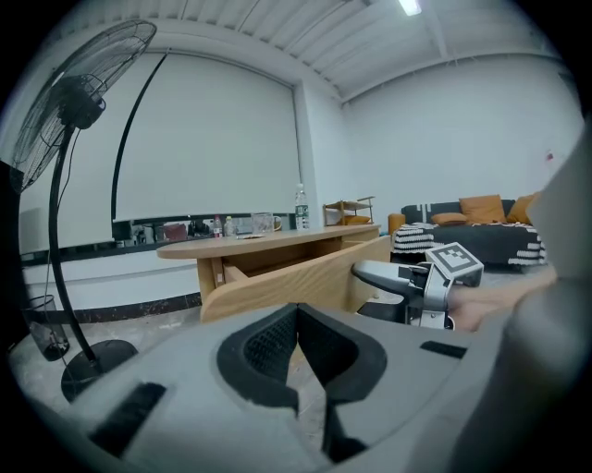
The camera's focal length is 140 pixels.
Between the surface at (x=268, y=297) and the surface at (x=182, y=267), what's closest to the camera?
The surface at (x=268, y=297)
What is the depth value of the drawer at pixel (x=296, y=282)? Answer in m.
0.12 m
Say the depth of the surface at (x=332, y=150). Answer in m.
1.74 m
